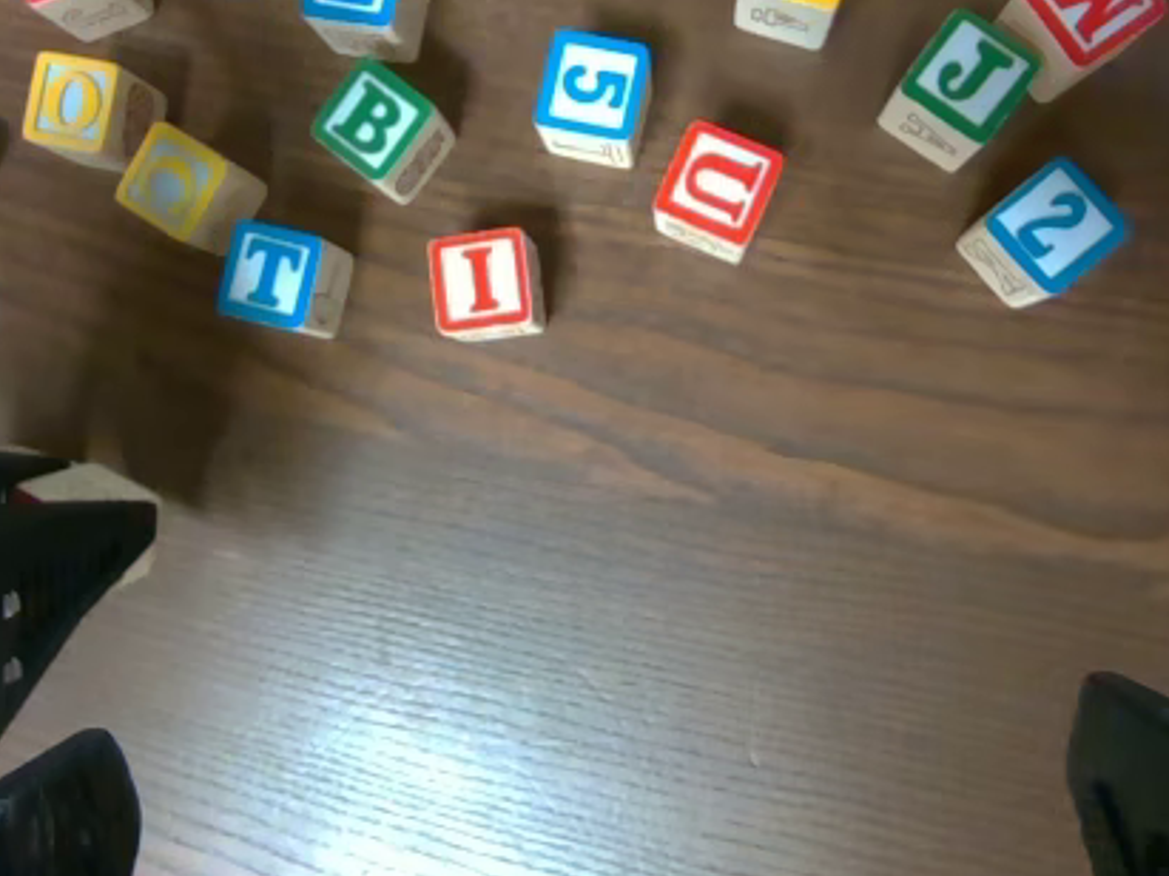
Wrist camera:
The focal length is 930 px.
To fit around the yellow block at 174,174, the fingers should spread 31 millimeters.
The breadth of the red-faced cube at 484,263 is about 33 millimeters.
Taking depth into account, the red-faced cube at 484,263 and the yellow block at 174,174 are 105 millimeters apart.
